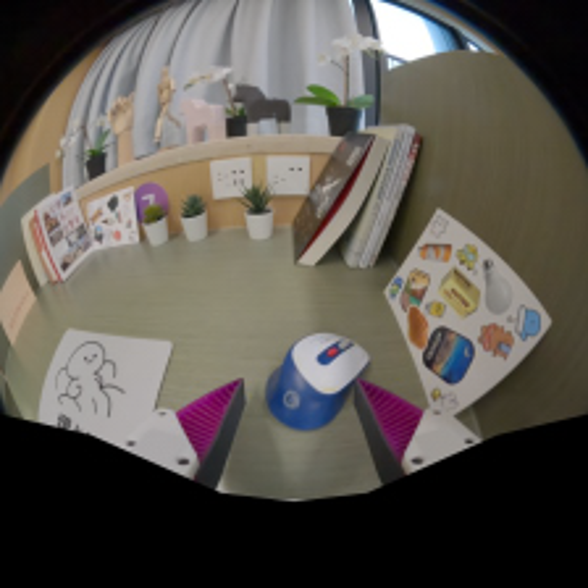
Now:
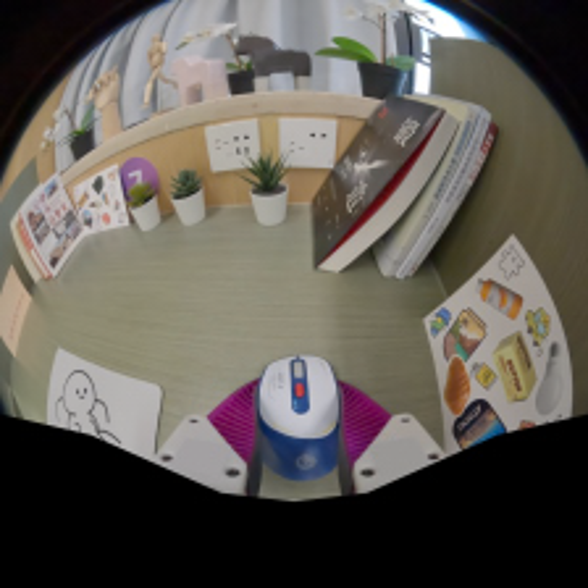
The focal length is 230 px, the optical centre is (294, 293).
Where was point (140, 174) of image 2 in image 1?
[153, 197]
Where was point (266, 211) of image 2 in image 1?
[257, 228]
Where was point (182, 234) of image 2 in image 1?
[188, 247]
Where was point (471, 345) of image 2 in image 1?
[421, 292]
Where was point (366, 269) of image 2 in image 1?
[335, 264]
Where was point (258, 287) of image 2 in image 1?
[252, 276]
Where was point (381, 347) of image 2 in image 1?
[350, 309]
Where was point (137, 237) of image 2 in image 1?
[146, 252]
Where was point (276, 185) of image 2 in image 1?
[264, 207]
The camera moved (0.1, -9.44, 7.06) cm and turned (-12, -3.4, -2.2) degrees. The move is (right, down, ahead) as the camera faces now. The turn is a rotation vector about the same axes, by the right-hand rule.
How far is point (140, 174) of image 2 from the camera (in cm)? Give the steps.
Match in image 1: (153, 197)
Lens distortion: too large to triangulate
Depth by eye ≈ 32.8 cm
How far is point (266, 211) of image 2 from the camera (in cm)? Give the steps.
Match in image 1: (257, 228)
Lens distortion: small
Corrected for the turn = (257, 228) rotated by (12, 3.4, 2.2) degrees = (272, 171)
Disparity in y = 171 - 211 = -40 px
Pixels from centre = 171 - 293 = -122 px
Depth = (focal length · move down - pixels from centre · move ahead) / disparity = (230 · (-9.44) - (-122) · 7.06) / (-40) = (-2171.2 - (-861.32)) / (-40) = -1309.88 / (-40) = 32.7 cm
